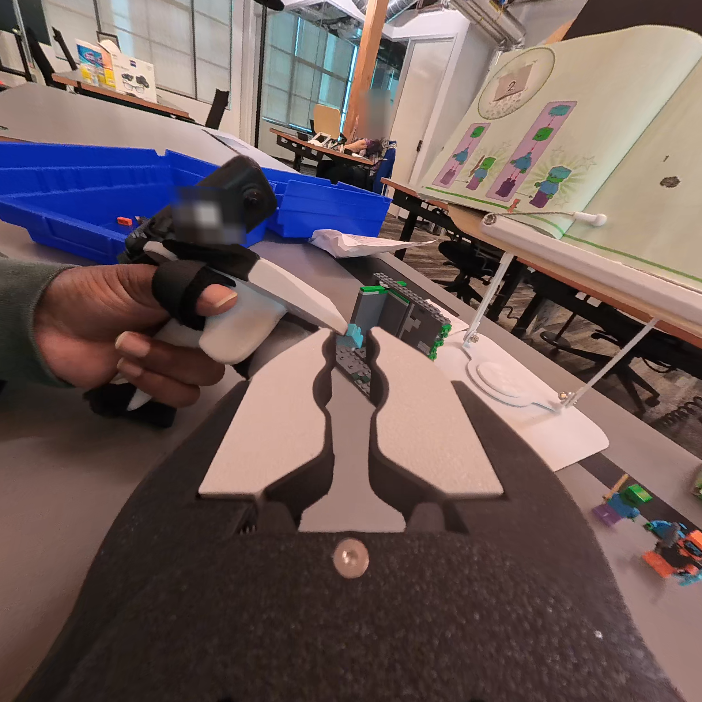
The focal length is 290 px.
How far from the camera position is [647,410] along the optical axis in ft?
6.316

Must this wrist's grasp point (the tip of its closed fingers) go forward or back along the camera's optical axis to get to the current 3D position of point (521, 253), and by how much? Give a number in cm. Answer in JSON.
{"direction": "forward", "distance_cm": 16.5}

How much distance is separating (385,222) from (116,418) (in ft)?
16.675

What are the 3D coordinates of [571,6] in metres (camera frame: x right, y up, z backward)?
(2.568, 4.018, -3.434)

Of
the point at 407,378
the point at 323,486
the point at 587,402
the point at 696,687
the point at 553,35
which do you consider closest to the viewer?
the point at 323,486

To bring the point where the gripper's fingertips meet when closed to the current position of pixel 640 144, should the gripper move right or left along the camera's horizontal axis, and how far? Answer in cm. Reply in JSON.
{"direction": "right", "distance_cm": 25.2}

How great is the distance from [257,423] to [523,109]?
0.414 meters

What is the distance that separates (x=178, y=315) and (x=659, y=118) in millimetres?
407

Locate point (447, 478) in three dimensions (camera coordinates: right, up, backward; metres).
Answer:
(0.022, -0.029, -0.066)

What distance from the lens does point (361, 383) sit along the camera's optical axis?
0.307 m

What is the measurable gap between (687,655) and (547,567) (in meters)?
0.265

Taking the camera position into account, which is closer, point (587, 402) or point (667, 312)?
point (667, 312)

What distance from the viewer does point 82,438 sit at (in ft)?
0.637

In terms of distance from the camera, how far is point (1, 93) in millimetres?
823

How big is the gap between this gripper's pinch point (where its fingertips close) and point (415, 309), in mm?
201

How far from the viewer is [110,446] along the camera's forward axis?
194 mm

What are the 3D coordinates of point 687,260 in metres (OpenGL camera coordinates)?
(0.262, 0.070, -0.229)

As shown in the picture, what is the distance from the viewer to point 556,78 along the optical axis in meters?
0.293

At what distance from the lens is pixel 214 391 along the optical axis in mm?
253

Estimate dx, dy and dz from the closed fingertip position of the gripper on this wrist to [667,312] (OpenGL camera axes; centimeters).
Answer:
(25.8, 2.3, -9.6)

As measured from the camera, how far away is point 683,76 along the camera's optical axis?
0.804 ft

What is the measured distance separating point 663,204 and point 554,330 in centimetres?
294.9

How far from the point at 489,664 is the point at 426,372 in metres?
0.070

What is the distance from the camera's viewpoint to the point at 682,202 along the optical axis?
236 mm

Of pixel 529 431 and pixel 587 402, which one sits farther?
pixel 587 402

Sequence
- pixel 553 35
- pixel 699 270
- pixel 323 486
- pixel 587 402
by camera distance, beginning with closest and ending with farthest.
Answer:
pixel 323 486
pixel 699 270
pixel 553 35
pixel 587 402
